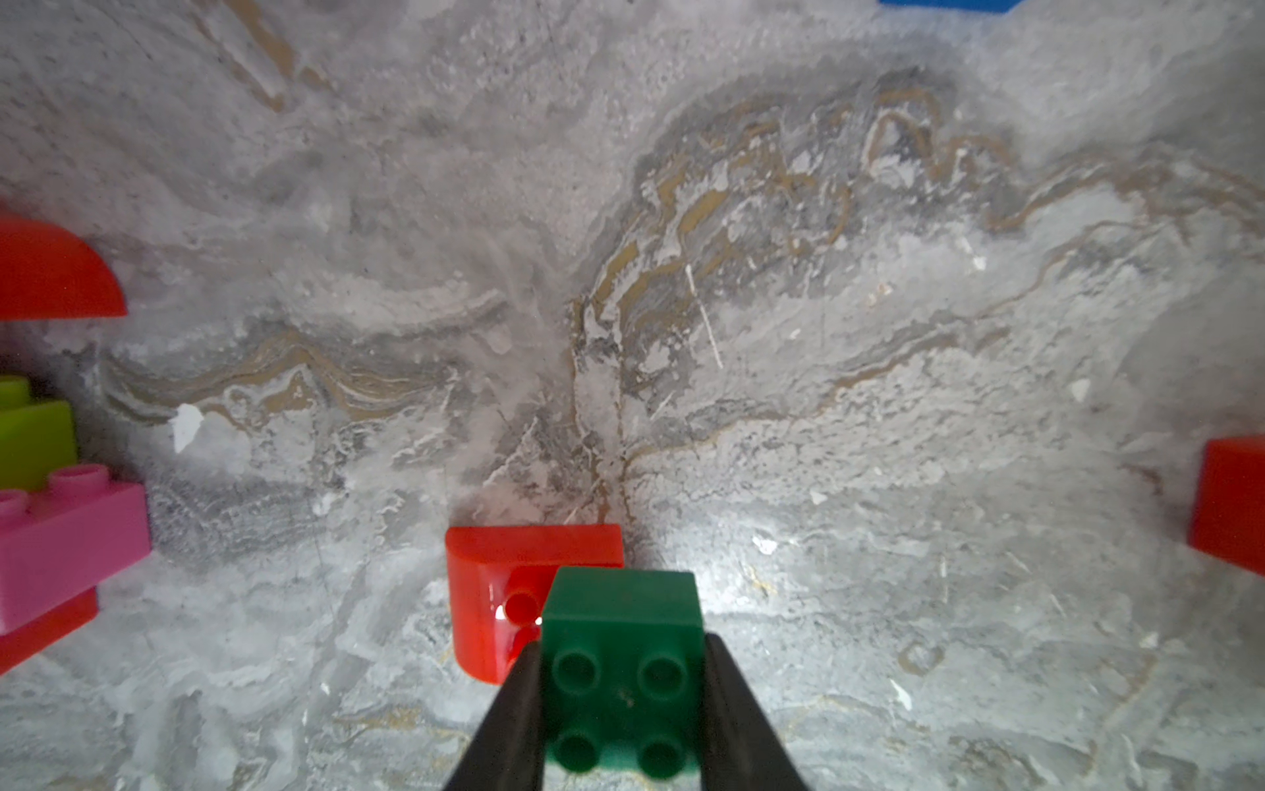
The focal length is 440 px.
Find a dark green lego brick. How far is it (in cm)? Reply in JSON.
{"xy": [621, 630], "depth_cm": 8.2}
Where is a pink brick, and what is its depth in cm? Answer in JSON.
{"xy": [103, 536], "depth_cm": 10.6}
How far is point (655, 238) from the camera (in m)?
0.108
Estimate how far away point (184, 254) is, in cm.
10.4
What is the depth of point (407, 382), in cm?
11.3
